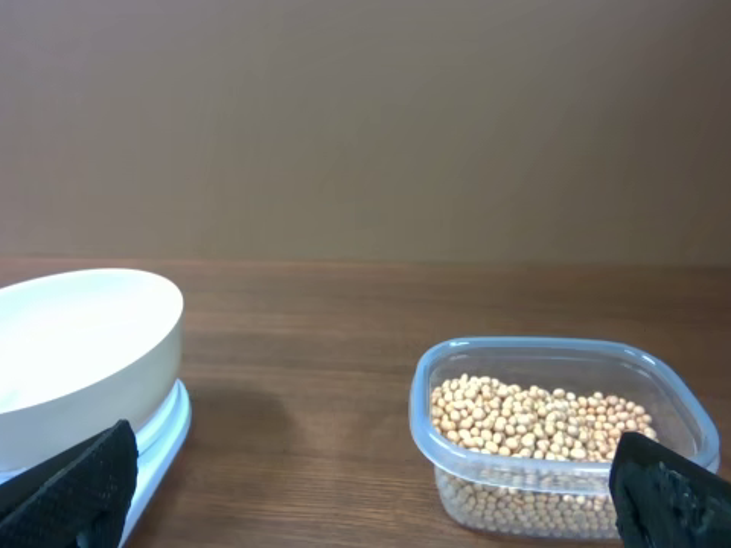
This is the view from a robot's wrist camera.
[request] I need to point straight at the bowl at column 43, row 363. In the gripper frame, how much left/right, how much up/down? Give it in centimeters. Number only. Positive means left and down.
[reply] [24.7, 13.9]
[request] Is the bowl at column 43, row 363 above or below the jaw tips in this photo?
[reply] above
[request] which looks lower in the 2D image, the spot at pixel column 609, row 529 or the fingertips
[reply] the spot at pixel column 609, row 529
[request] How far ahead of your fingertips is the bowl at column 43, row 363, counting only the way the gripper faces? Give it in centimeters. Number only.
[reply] 22.8
